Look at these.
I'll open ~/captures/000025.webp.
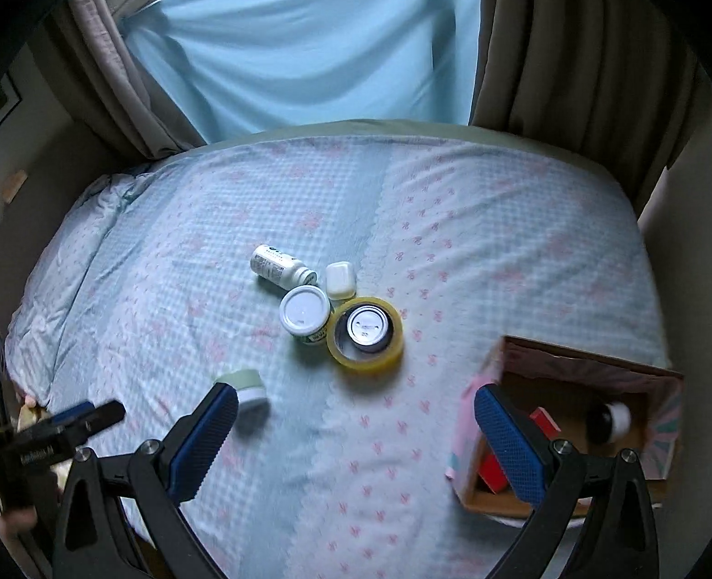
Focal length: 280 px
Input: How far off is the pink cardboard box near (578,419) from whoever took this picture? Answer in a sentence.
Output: The pink cardboard box near (578,419) has a depth from the camera of 25.2cm.
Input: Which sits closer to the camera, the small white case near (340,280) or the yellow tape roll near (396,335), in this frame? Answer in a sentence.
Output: Weighing the small white case near (340,280) against the yellow tape roll near (396,335) for camera distance, the nearer is the yellow tape roll.
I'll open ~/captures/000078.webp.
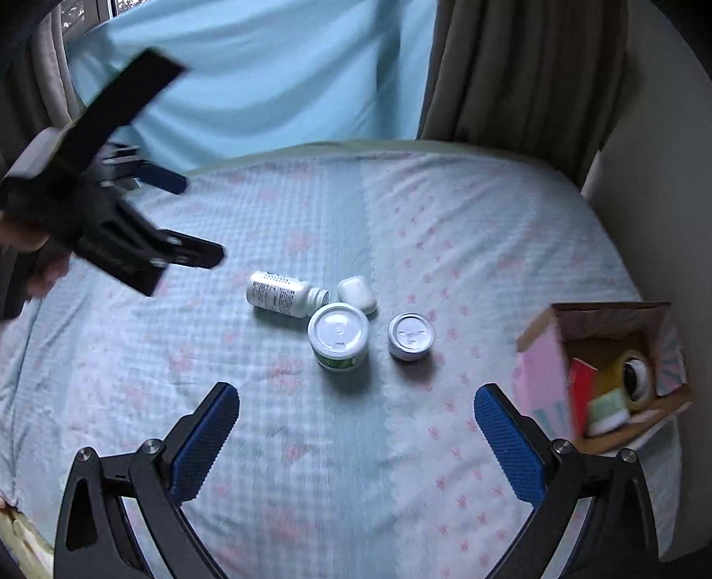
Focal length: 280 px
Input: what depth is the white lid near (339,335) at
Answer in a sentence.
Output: Measured from the camera, the white lid near (339,335) is 30.5cm away.
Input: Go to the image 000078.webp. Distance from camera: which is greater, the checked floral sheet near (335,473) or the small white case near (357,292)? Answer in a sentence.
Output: From the camera's viewpoint, the farther of the checked floral sheet near (335,473) and the small white case near (357,292) is the small white case.
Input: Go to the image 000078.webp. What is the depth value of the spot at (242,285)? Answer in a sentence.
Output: The picture puts the spot at (242,285) at a depth of 40.5cm.
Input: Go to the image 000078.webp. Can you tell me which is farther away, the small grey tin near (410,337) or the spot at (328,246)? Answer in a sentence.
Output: Measured from the camera, the farther of the small grey tin near (410,337) and the spot at (328,246) is the spot at (328,246).
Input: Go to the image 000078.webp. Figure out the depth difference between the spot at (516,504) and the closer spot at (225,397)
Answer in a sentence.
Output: The extra depth of the spot at (516,504) over the spot at (225,397) is 12.0cm.
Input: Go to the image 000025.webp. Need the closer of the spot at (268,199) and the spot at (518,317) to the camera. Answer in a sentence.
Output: For the spot at (268,199) versus the spot at (518,317), closer to the camera is the spot at (518,317).
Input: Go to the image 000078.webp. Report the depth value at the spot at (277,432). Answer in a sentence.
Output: The spot at (277,432) sits 28.7cm from the camera.
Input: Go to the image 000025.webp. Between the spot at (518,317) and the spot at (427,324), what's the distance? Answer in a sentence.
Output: distance from the spot at (518,317) to the spot at (427,324) is roughly 13.3cm
